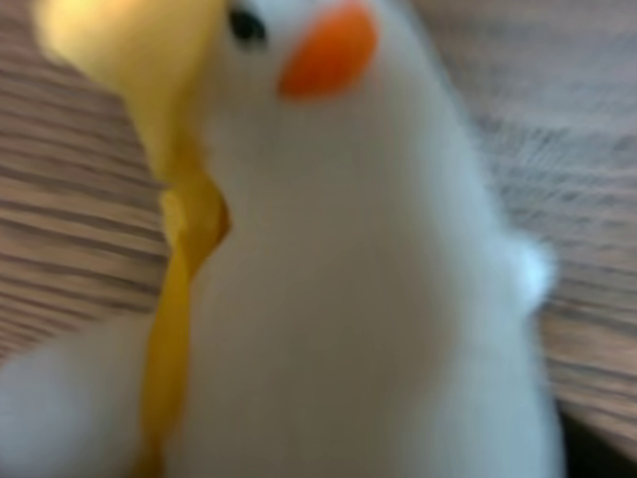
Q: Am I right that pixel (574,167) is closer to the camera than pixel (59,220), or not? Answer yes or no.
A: yes
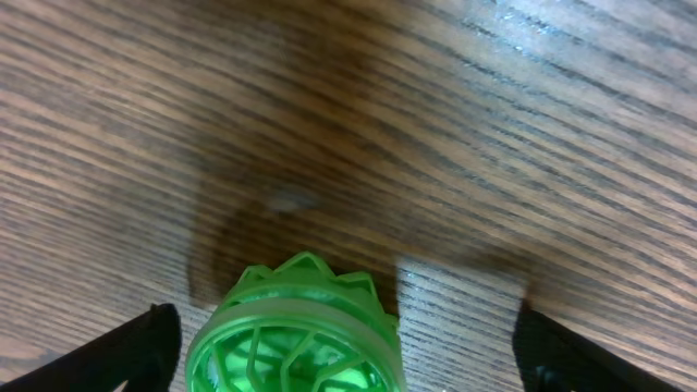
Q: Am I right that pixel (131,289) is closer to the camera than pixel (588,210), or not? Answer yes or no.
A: no
